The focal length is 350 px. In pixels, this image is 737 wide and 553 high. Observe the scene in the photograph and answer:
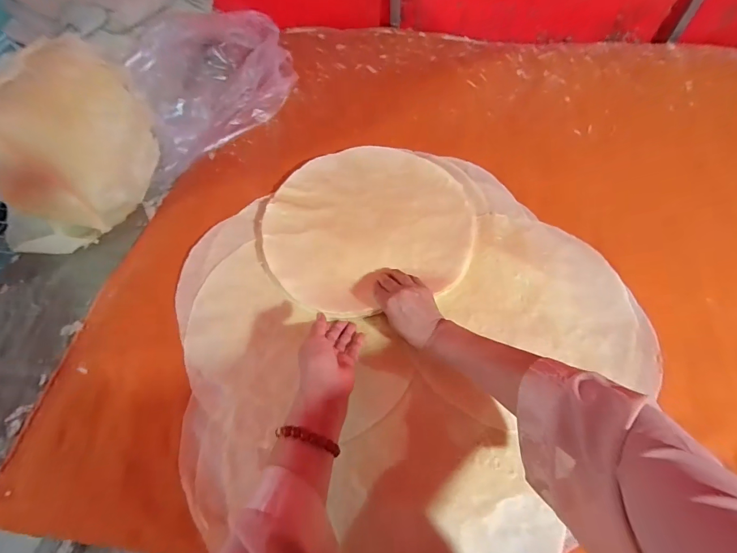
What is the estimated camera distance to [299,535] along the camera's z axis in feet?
1.024

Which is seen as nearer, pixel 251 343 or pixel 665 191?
pixel 251 343

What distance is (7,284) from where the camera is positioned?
66.7 centimetres

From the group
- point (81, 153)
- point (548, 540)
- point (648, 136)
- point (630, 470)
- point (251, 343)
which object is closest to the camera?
point (630, 470)

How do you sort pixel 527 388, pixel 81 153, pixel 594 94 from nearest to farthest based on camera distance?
1. pixel 527 388
2. pixel 81 153
3. pixel 594 94

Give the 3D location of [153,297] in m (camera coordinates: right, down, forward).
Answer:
(-0.372, 0.037, 0.606)

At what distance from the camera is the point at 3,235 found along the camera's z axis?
2.473 ft

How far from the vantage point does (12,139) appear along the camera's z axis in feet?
1.959

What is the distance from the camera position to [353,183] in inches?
27.34

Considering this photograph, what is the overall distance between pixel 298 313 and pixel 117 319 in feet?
1.038

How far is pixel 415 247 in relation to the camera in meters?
0.625

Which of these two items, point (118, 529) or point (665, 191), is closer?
point (118, 529)

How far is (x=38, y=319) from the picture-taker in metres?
0.624

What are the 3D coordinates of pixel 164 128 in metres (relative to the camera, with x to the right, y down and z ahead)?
(-0.439, -0.317, 0.753)

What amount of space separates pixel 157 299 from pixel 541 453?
60.9 centimetres

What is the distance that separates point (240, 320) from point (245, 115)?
0.478m

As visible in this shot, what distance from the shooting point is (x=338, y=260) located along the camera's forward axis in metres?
0.621

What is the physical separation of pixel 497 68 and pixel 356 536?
1.005m

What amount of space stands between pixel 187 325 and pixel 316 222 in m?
0.282

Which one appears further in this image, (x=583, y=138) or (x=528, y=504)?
(x=583, y=138)

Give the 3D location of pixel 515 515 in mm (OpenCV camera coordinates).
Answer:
(184, 299, 438)

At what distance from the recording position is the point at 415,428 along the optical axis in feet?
1.615

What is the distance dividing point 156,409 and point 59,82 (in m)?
0.654
